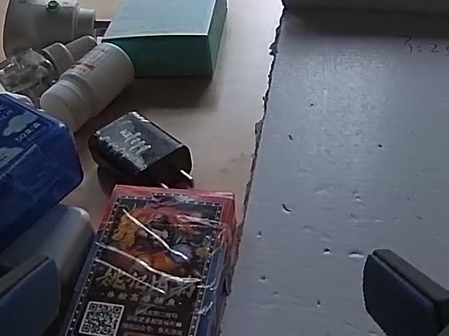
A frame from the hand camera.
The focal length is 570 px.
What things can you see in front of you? I can see a teal box, a white bottle, a blue package, a black plug-in adapter, a red and black box with a QR code, and a pale board.
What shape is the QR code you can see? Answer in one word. Square
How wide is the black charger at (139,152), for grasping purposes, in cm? 5.5 cm.
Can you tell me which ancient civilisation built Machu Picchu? Machu Picchu was built by the Inca civilisation in the 15th century.
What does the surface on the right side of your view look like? It is a pale grey-white board with a rough, chipped edge and small marks on it.
